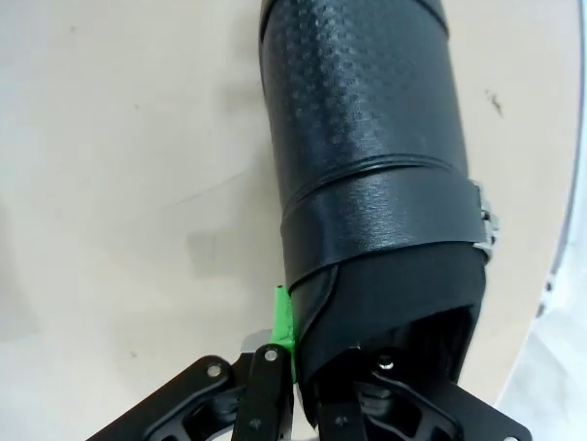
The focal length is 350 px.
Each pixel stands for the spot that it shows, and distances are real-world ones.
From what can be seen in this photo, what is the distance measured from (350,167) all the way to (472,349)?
0.21m

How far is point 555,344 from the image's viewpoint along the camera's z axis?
3.466 feet

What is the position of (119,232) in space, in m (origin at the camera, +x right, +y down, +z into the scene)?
(-0.100, 0.006, 0.186)

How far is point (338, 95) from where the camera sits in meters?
0.10

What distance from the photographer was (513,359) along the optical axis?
239 millimetres

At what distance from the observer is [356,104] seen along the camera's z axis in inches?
3.99

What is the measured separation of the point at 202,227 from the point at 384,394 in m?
0.13

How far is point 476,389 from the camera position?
0.804 feet

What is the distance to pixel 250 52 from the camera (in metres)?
0.16

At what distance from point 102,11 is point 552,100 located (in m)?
0.26

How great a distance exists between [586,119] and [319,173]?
1.42 meters

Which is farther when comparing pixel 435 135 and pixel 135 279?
pixel 135 279

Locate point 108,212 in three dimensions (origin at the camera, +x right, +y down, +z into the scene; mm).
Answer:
(-105, -5, 181)

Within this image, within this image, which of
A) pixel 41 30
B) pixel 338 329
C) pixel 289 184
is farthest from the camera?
pixel 41 30

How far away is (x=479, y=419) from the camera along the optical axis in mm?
70

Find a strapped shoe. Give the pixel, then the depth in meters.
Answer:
[369,153], 0.098 meters

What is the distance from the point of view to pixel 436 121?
0.343 ft

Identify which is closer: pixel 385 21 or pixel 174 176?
pixel 385 21
